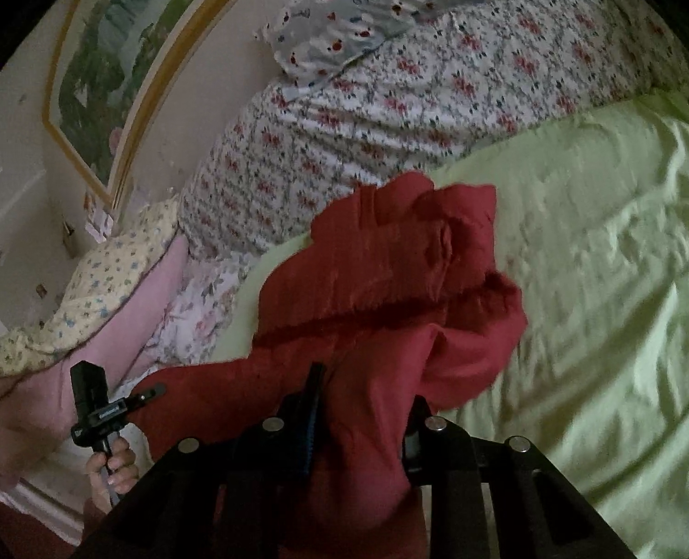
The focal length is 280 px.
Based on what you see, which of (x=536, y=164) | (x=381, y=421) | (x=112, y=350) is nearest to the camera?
(x=381, y=421)

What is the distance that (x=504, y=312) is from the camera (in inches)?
9.30

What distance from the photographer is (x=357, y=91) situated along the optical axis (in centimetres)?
49.4

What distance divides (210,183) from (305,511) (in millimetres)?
836

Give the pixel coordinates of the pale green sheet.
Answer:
(597,281)

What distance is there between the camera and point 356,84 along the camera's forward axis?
19.30 inches

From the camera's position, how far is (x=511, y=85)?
38.5 centimetres

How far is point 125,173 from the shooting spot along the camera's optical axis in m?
1.106

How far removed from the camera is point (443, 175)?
1.712 ft

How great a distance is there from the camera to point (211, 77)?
707mm

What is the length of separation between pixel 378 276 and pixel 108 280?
807 mm

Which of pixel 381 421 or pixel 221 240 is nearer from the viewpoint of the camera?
pixel 381 421

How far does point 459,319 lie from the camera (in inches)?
10.62

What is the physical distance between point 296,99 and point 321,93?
57 mm

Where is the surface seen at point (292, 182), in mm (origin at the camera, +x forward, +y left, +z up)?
(658, 127, 238)

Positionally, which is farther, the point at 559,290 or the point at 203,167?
the point at 203,167

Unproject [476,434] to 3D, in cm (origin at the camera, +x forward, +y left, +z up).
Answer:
(19.9, -11.4, -13.3)

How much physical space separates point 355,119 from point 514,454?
0.600 meters
